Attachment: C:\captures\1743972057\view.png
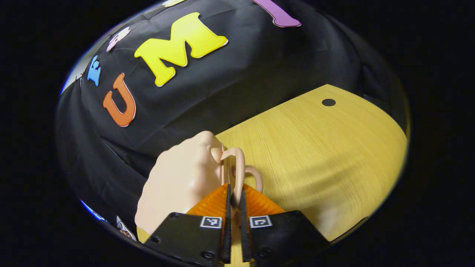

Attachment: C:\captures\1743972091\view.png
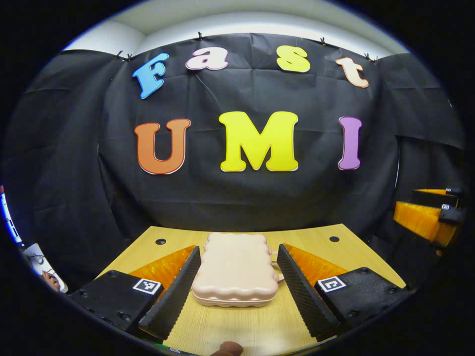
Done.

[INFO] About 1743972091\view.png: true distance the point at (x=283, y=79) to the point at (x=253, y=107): 24.0 cm
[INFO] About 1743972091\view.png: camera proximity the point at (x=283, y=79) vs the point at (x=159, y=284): the point at (x=159, y=284)
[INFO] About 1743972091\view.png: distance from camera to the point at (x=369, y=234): 66.9 cm
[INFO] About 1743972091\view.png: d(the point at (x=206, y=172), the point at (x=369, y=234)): 106.5 cm
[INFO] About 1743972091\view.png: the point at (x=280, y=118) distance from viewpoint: 62.7 cm
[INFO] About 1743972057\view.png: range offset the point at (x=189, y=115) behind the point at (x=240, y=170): 31.3 cm
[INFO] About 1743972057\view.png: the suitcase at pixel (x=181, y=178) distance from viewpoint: 13.2 cm
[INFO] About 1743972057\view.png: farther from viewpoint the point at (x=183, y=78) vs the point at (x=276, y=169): the point at (x=183, y=78)
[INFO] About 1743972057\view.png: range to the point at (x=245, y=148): 35.4 cm
